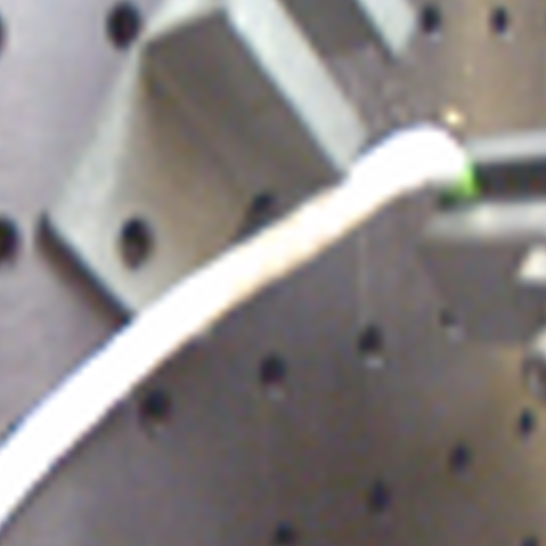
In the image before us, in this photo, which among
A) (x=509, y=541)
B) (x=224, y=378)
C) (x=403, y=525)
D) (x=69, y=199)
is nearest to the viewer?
(x=69, y=199)

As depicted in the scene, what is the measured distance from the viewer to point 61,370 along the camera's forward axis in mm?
128

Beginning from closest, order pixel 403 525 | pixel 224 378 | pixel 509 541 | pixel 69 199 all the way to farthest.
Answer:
pixel 69 199 → pixel 224 378 → pixel 403 525 → pixel 509 541

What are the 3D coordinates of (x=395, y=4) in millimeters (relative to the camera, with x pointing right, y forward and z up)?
(19, 131, 32)

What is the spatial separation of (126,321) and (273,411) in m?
0.032

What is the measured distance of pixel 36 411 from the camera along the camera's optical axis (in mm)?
125

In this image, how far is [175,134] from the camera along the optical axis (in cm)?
13.5

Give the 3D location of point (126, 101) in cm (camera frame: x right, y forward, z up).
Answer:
(-2.3, 13.1, 2.0)

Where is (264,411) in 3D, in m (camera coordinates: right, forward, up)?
(-0.001, 0.151, -0.018)

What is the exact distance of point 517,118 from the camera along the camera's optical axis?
192mm

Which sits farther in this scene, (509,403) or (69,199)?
(509,403)

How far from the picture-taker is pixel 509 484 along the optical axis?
0.193 m

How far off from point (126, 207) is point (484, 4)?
0.096 metres

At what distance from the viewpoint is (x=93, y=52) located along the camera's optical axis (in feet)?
0.427

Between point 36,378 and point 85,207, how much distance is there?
21mm

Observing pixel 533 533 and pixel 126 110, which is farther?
pixel 533 533

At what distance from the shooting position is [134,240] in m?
0.153

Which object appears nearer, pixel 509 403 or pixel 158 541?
pixel 158 541

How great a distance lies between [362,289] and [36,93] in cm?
7.0

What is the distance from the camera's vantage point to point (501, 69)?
18.8 centimetres

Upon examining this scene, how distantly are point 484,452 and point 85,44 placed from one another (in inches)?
4.39

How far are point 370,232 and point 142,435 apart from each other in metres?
0.055

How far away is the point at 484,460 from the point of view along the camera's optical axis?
0.188m
